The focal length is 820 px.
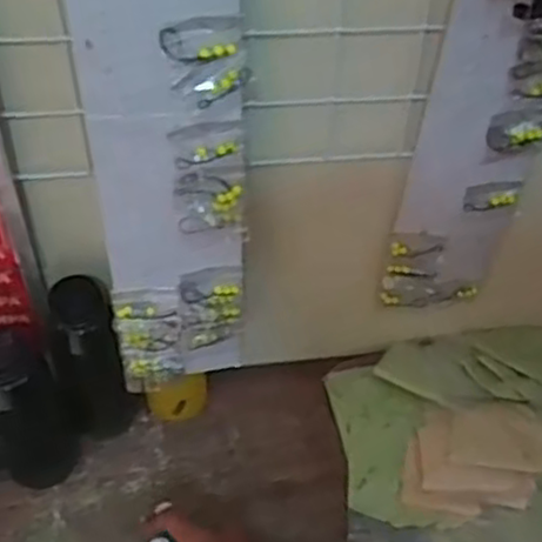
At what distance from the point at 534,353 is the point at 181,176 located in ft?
1.414

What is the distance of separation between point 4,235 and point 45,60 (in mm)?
137

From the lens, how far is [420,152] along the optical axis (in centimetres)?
62.8

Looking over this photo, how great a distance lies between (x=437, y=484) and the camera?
29.28 inches

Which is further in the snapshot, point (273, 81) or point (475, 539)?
point (475, 539)

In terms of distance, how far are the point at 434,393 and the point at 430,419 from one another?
2.7cm

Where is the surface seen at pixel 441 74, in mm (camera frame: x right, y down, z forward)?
(119, -137, 572)

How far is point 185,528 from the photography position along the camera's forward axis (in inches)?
25.24

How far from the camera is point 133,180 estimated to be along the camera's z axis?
56.2 centimetres

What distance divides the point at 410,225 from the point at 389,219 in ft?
0.070

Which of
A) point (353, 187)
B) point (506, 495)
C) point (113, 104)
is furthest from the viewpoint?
point (506, 495)

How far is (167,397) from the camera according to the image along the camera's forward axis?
0.779m

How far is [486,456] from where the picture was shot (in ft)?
2.443

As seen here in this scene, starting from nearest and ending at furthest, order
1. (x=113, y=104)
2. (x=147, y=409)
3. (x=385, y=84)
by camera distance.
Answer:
(x=113, y=104) → (x=385, y=84) → (x=147, y=409)

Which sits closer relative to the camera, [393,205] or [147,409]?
[393,205]

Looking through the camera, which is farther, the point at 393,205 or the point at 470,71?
the point at 393,205

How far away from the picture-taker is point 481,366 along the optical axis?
2.618ft

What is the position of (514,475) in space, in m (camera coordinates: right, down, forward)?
(0.224, 0.188, 0.740)

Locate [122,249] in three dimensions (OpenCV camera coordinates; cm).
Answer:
(-10.7, -1.5, 61.2)

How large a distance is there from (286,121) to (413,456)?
13.81 inches

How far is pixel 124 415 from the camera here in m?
0.808

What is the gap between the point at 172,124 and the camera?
53.3 cm

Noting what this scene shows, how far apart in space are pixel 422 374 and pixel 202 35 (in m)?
0.446
